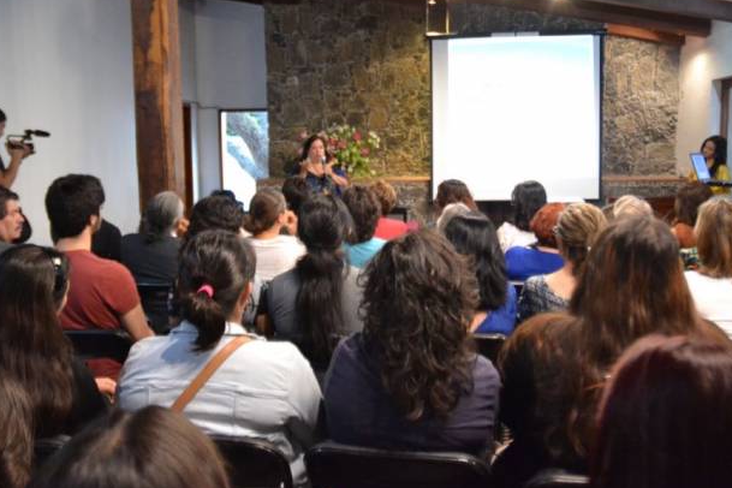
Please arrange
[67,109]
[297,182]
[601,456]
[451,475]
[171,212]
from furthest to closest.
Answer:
[67,109]
[297,182]
[171,212]
[451,475]
[601,456]

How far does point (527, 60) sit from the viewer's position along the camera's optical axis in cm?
803

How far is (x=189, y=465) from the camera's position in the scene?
79cm

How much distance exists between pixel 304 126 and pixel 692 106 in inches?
177

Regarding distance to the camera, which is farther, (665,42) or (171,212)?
(665,42)

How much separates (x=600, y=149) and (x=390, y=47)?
109 inches

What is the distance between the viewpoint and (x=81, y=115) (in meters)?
6.82

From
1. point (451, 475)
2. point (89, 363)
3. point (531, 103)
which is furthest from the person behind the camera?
point (531, 103)

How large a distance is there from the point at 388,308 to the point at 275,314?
962mm

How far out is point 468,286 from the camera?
5.50 ft

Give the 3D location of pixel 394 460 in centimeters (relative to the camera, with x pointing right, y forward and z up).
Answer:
(6, 145, -44)

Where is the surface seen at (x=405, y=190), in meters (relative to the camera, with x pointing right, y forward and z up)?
(0.46, 8.29, 0.62)

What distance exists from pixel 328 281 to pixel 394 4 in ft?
22.5

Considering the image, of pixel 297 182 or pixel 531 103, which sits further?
pixel 531 103

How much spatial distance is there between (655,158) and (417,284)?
7825 mm

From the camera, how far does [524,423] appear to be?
1.78 m

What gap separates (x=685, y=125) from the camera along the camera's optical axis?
8268mm

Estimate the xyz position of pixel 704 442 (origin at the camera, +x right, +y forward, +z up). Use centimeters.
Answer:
(37, 78, -21)

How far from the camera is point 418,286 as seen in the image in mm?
1617

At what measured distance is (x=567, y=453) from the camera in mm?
1564

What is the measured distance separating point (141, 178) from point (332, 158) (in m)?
3.36

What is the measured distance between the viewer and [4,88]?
18.0 feet

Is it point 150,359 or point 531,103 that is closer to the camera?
point 150,359
